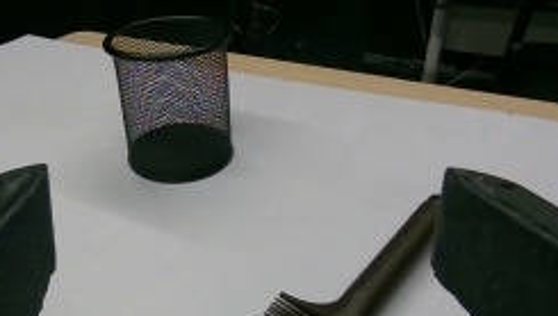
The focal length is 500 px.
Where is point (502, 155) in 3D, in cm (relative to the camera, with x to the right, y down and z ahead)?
(15.9, -0.2, 38.8)

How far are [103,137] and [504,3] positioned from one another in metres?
1.774

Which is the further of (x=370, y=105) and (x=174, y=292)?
(x=370, y=105)

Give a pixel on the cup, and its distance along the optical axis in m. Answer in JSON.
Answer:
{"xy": [171, 98], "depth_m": 0.320}

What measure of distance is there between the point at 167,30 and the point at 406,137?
8.05 inches

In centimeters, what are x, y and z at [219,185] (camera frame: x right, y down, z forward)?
(-4.2, 1.9, 35.0)

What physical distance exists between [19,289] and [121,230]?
0.791 feet

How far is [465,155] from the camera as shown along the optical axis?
1.272 ft

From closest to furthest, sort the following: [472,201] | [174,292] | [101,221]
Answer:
[472,201] → [174,292] → [101,221]

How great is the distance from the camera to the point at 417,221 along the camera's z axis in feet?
0.952

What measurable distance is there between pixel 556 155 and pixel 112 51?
32.1cm

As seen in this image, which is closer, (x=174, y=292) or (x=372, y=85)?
(x=174, y=292)

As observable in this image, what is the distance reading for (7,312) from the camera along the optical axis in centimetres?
6.9

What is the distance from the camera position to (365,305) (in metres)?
0.245

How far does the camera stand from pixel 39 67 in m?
0.552

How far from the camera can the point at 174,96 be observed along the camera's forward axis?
32.0 centimetres

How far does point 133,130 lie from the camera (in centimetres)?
34.1

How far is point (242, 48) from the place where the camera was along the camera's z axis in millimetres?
2016
